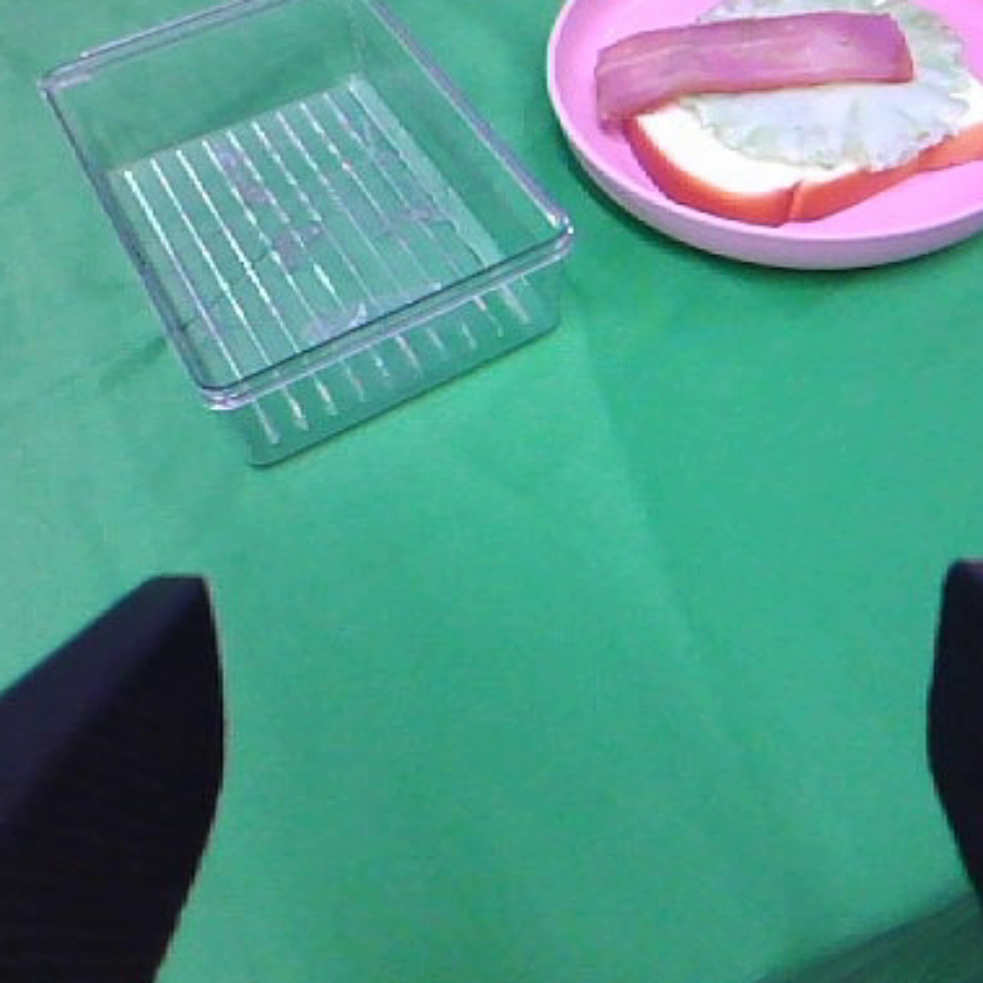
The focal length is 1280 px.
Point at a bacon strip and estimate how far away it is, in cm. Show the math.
Position in the image: (820, 47)
Opposite edges: (597, 85), (901, 35)
Apparent size = √((901 − 597)² + (85 − 35)²) = 308 px
Actual size ≈ 12.3 cm
Distance from the camera = focal length × actual size ÷ apparent size = 1280 × 12.3 ÷ 308 = 51.1 cm
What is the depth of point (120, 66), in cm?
50.5
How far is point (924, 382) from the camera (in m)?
0.44
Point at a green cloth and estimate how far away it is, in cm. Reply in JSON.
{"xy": [579, 631], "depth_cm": 38.7}
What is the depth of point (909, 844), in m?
0.34
